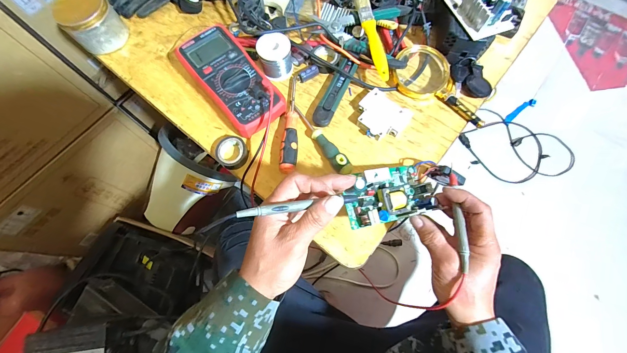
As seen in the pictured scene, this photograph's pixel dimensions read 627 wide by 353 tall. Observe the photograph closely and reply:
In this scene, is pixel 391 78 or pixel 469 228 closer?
pixel 469 228

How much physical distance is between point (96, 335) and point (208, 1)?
65.2 cm

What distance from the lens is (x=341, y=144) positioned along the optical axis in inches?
16.27

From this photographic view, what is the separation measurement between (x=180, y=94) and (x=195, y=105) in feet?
0.122

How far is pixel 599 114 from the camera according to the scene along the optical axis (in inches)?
41.15

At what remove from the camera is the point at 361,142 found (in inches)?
16.46

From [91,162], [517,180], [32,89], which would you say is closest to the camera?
[32,89]

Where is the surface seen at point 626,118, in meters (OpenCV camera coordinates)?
(1.180, -0.219, 1.014)

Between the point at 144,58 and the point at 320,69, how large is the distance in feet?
1.033

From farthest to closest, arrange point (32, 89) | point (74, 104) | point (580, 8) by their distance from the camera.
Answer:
point (580, 8)
point (74, 104)
point (32, 89)

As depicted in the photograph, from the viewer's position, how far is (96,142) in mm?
611

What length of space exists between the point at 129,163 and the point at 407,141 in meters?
0.709

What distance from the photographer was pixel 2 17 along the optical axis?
0.390 metres

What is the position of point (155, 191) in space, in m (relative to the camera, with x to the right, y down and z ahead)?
(-0.447, 0.043, 0.760)

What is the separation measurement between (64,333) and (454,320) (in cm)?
65.8

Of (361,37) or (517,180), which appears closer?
(361,37)

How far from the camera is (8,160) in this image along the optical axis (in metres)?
0.493

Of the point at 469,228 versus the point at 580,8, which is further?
the point at 580,8

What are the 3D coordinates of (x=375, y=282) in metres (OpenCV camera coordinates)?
(0.204, 0.349, 0.883)

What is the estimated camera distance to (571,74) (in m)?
1.048

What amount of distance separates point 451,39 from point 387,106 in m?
0.146

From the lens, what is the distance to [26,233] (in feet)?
1.949

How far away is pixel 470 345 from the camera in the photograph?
28.2 centimetres
